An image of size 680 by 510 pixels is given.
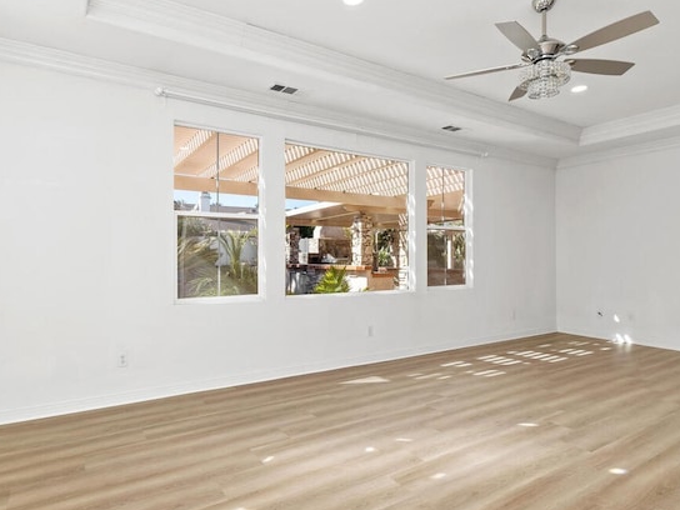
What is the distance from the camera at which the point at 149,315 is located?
374 cm

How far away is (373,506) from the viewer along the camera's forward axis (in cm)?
214

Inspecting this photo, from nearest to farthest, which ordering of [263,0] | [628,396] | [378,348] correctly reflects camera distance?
1. [263,0]
2. [628,396]
3. [378,348]

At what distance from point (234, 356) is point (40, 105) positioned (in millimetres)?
2584

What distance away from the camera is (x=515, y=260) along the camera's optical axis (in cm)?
670

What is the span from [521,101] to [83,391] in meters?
5.28

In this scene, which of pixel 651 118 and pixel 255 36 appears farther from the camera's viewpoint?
pixel 651 118

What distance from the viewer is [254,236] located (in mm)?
4454

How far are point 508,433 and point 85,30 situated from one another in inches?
158

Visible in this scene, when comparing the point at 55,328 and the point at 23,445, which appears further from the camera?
the point at 55,328

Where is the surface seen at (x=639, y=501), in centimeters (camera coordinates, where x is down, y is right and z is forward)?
(122, 147, 222)

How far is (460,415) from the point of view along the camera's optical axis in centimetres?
343

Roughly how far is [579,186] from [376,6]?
5.20m

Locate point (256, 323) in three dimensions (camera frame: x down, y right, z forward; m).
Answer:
(0.67, -0.81, 4.33)

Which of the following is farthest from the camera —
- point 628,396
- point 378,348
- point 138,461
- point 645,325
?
point 645,325

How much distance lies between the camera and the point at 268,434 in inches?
119

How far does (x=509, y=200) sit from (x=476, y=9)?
3.85m

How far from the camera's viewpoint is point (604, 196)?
6735 millimetres

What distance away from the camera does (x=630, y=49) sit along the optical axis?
3.88m

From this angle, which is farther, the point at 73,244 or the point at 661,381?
the point at 661,381

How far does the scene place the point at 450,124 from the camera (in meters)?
5.27

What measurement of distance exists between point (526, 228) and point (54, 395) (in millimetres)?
6305

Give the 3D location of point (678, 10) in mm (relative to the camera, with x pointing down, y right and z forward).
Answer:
(-1726, 2388, 3286)
